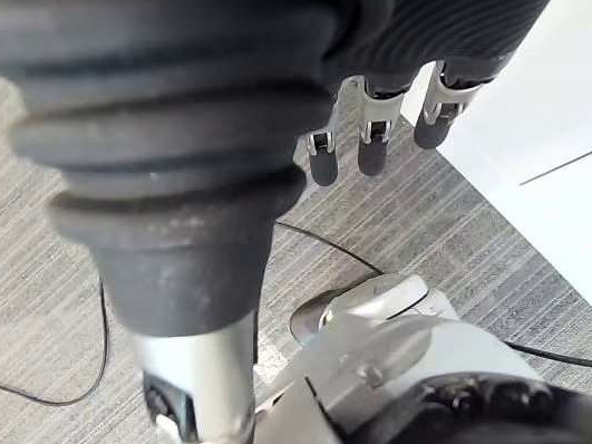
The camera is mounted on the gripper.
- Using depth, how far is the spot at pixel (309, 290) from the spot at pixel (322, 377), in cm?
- 44.6 cm
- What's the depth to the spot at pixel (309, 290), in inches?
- 22.7 in
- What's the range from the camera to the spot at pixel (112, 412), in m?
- 0.551 m
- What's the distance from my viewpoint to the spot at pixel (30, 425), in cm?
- 54.3 cm
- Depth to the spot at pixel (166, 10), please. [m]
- 0.041 m
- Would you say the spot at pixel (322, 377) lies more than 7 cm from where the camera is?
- yes
